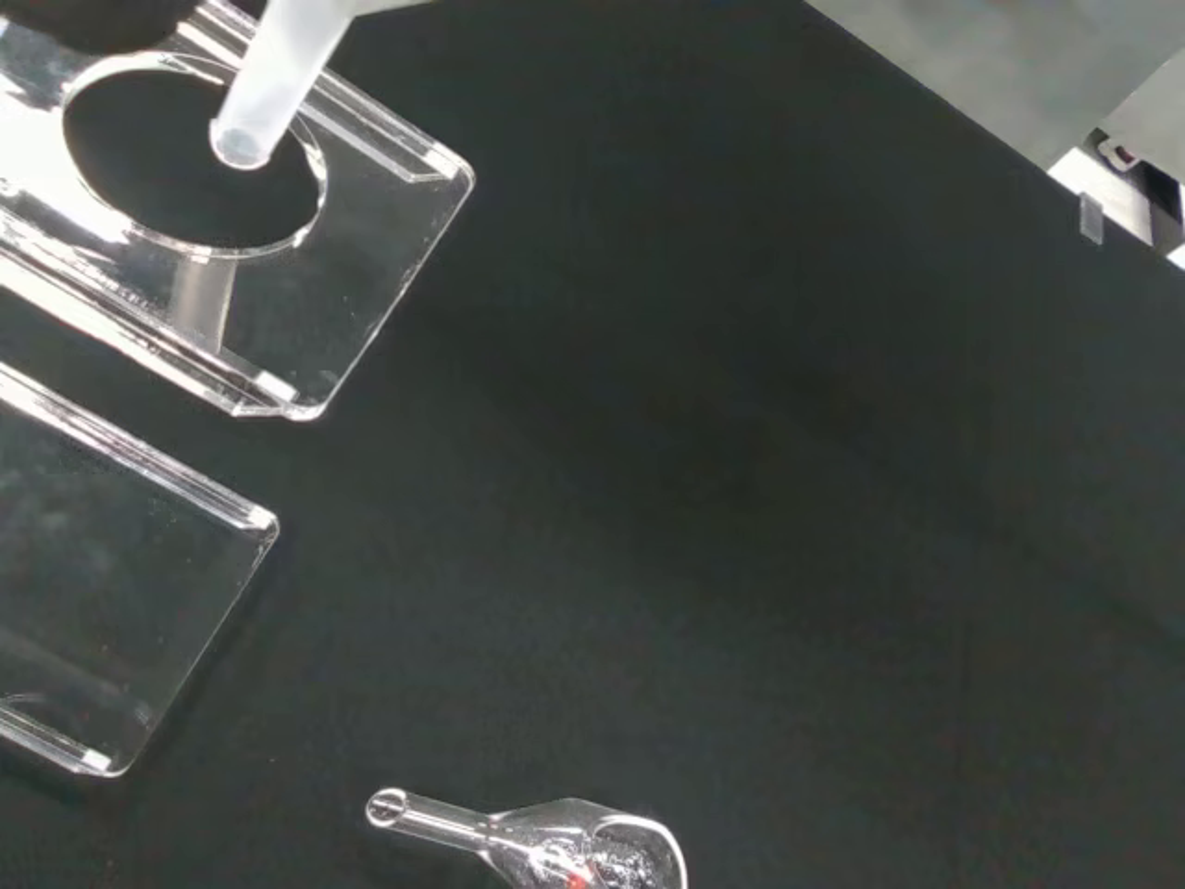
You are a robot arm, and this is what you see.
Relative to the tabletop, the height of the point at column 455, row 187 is 188 millimetres.
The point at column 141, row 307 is 185 millimetres above the tabletop.
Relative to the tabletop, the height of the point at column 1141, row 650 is 0 millimetres.
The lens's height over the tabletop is 346 millimetres.
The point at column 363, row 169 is 188 millimetres above the tabletop.
